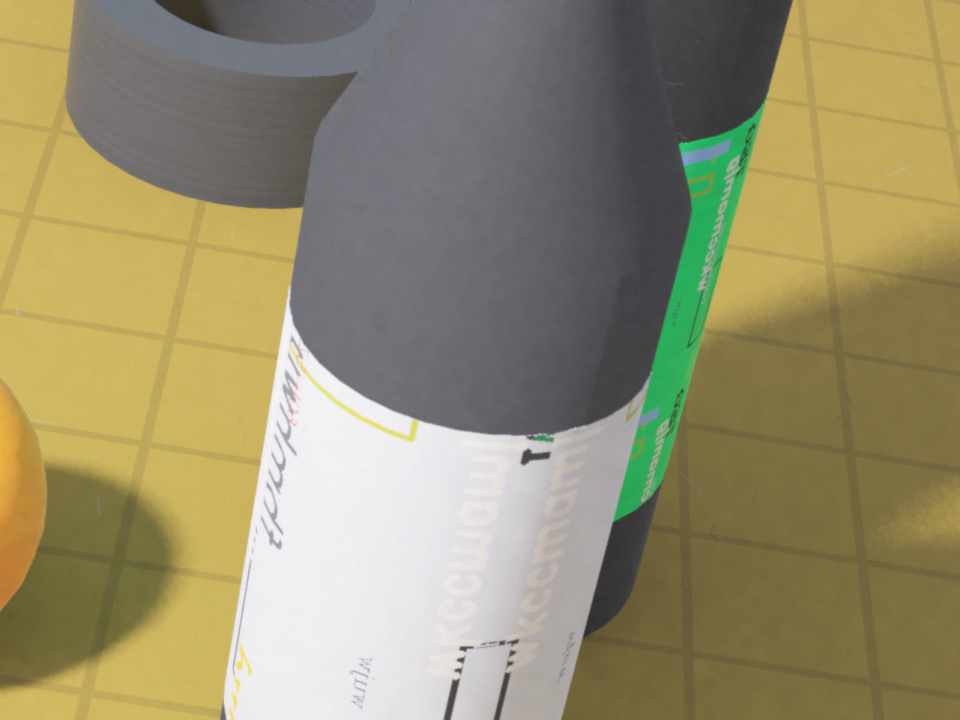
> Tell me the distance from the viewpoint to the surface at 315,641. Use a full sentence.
The surface at 315,641 lies at roughly 577mm from the camera.
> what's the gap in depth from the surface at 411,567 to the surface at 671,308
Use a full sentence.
Seen from the camera, the surface at 671,308 lies further off than the surface at 411,567 by about 106mm.
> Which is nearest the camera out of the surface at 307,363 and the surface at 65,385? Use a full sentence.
Of the surface at 307,363 and the surface at 65,385, the camera is closer to the surface at 307,363.
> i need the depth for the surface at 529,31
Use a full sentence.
The camera is separated from the surface at 529,31 by 506mm.
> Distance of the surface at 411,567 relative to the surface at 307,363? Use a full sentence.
The real-world distance between the surface at 307,363 and the surface at 411,567 is approximately 46mm.
